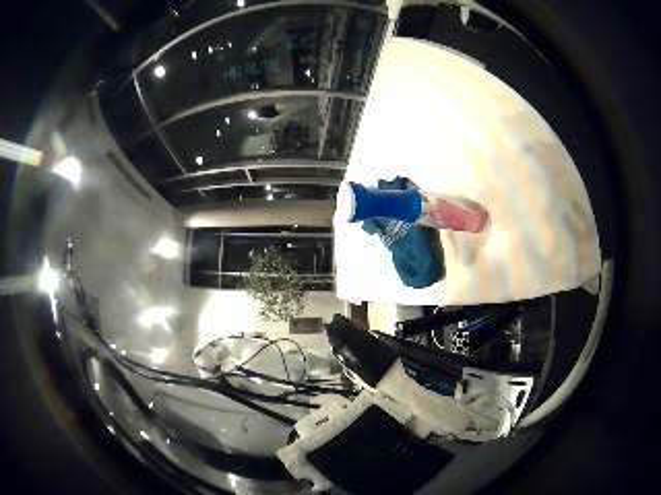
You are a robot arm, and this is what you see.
**Question:** What's the camera's distance to the teal cloth at x=416, y=254? Round it. Use a full sentence.
**Answer:** From the lens, the teal cloth at x=416, y=254 is about 33 centimetres away.

**Question:** Given 8 centimetres, is the spray bottle at x=414, y=205 nearer the camera than that? (Y/N)
**Answer:** N

**Question:** dist point x=230, y=260 to the spray bottle at x=414, y=205? Round it. Use a full sentence.
**Answer:** Going straight from point x=230, y=260 to the spray bottle at x=414, y=205 covers 366 centimetres.

**Question:** Depth to point x=263, y=368, please. Round it. Use a full sentence.
**Answer:** From the viewpoint of this photo, point x=263, y=368 is 34 centimetres away.

**Question:** Along the viewing direction, how far away is point x=426, y=324? Round it. Use a full sentence.
**Answer:** The distance between the camera and point x=426, y=324 comes out to 42 centimetres.

**Question:** Compute the depth of point x=350, y=188 in camera coordinates. Round it. Tell me briefly.
**Answer:** In camera coordinates, point x=350, y=188 has a depth of 18 centimetres.

